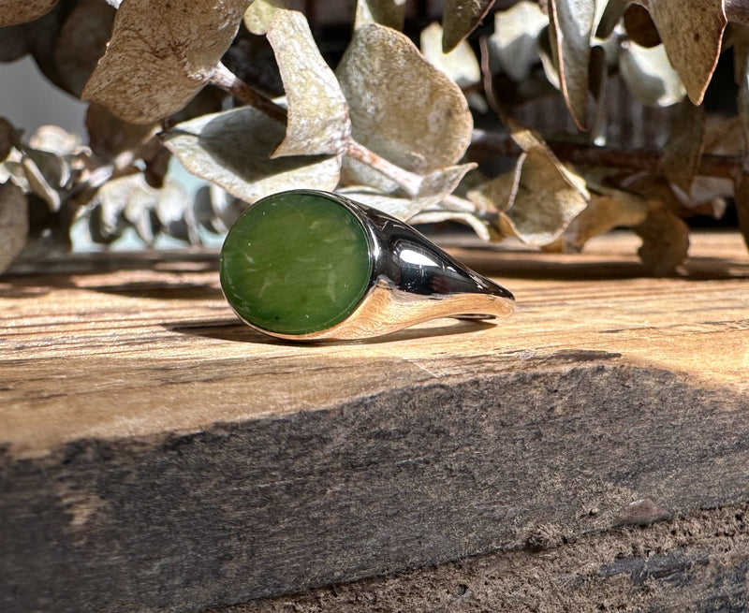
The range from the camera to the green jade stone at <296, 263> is 10.0 cm.
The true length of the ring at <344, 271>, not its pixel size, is 2.2 cm.
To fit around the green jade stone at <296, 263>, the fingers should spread 1.1 cm.
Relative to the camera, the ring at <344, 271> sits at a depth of 9.8 cm.
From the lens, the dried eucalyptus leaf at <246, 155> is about 12.1 cm away.
